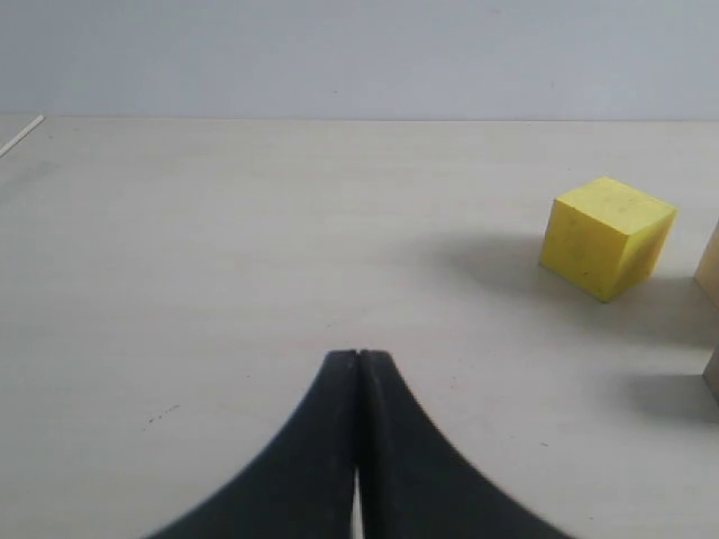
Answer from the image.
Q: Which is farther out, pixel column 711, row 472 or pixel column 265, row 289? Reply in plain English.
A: I think pixel column 265, row 289.
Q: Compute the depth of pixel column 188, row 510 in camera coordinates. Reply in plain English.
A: Its depth is about 0.273 m.
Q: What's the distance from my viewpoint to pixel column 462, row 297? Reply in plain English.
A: I'd say 0.403 m.
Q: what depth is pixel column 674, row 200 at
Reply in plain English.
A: Approximately 0.518 m.
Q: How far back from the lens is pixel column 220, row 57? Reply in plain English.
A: 0.625 m from the camera.
